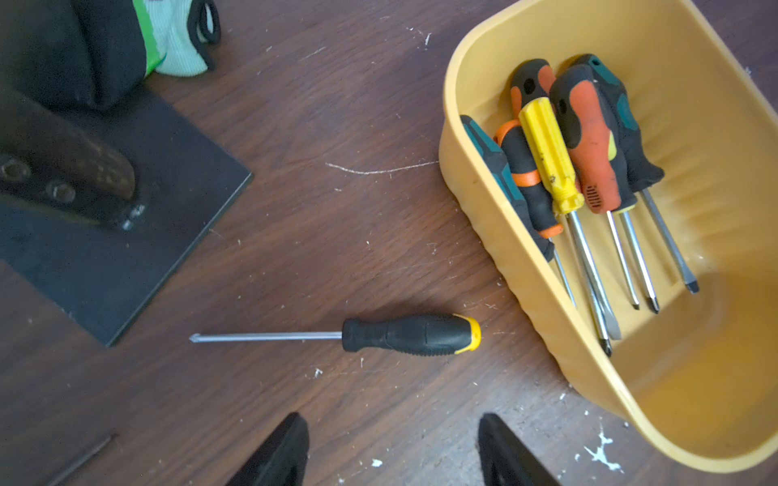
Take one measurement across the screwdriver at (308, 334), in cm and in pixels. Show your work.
True size ~ 18.6 cm
Opposite edges: (193, 334), (481, 334)
Size in pixels = 481 - 193 = 288 px
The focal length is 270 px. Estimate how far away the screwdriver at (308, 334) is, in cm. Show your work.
Depth = focal length * true size / size in pixels = 270 * 18.6 / 288 = 17.4 cm
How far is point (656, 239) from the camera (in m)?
0.209
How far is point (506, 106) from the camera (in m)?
0.212
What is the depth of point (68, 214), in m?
0.158
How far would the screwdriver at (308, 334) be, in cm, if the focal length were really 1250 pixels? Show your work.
Depth = focal length * true size / size in pixels = 1250 * 18.6 / 288 = 80.7 cm
